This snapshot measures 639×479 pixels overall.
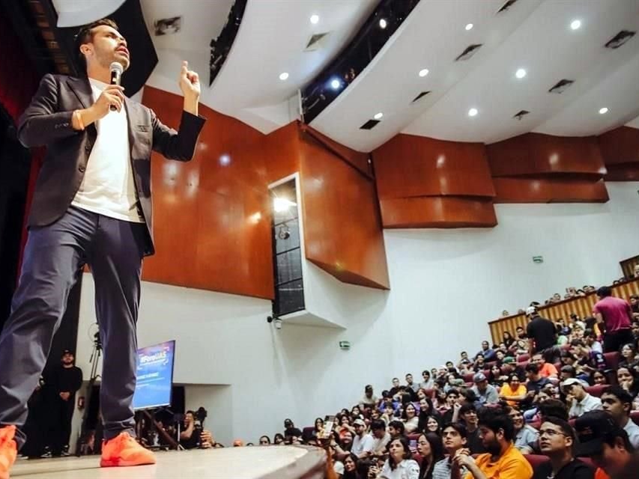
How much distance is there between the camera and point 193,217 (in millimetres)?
7535

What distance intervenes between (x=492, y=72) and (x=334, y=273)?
14.1 feet

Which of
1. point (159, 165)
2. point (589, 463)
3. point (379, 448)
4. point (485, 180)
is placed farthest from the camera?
point (485, 180)

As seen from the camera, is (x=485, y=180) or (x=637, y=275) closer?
(x=637, y=275)

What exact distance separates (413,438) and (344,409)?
328 cm

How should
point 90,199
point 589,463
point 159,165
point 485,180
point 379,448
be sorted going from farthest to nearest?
point 485,180
point 159,165
point 379,448
point 589,463
point 90,199

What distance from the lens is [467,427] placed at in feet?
13.8

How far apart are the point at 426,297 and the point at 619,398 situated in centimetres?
703

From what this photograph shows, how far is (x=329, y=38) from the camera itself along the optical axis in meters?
8.19

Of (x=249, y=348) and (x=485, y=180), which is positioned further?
(x=485, y=180)

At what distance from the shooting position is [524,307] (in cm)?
1056

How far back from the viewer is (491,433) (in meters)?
2.96

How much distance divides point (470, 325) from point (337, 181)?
3.71 meters

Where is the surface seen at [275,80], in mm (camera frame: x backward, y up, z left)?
(-8546, 2548, 709)

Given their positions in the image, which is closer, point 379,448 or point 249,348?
point 379,448

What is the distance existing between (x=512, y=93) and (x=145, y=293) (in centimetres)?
723

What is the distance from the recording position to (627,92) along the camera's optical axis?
10.4 meters

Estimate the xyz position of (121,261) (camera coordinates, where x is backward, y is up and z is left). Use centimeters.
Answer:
(-124, -5, 46)

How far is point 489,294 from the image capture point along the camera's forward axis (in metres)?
10.5

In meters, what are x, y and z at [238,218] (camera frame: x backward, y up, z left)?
(-8.26, 0.32, 1.25)

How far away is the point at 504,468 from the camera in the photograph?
2.87 meters

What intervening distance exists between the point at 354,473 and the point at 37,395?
2.89 metres

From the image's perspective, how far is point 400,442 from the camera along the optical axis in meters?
4.06
